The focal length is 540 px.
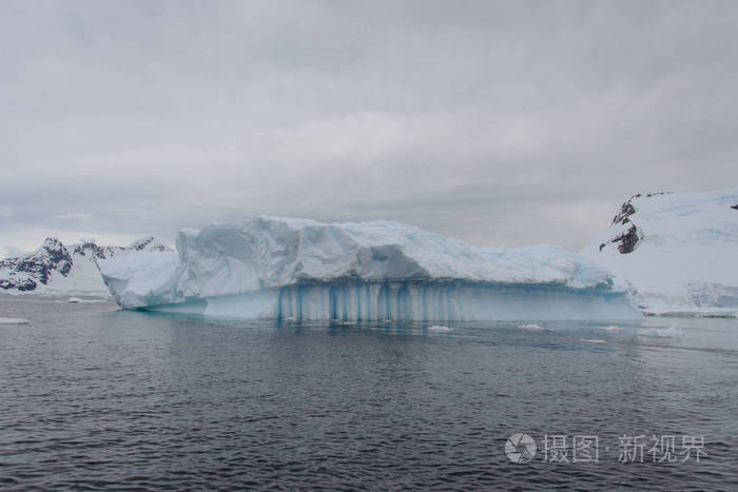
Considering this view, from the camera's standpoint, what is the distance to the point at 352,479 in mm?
8711

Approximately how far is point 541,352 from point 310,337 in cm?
1106

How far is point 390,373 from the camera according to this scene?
17.8 m

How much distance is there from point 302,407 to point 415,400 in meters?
3.00

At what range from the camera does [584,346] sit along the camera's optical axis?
85.5 ft

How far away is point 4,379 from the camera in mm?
15594

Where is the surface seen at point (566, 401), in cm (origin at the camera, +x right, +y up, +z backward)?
(515, -406, -1416)

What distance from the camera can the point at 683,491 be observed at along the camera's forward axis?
8430 mm

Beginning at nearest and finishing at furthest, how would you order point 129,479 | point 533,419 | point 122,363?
point 129,479 → point 533,419 → point 122,363

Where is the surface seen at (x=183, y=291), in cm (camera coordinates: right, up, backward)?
(-1491, -365, -4384)

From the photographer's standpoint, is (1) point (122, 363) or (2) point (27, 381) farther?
(1) point (122, 363)

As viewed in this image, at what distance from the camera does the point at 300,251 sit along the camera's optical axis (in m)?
36.5

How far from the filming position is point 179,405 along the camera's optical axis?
13.3 m

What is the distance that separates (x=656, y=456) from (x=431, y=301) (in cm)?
3095

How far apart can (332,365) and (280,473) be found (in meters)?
10.2

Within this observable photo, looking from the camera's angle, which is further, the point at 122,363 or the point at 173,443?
the point at 122,363

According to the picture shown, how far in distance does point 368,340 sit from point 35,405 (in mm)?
15903

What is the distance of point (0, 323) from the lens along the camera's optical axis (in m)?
35.1

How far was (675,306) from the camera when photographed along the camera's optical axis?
7431 cm

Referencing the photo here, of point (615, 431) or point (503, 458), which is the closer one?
point (503, 458)

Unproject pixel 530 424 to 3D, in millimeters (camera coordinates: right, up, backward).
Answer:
(3562, -3922, -11977)

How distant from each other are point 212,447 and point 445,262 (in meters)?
28.3

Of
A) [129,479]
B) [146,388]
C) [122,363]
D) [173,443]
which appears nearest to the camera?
[129,479]
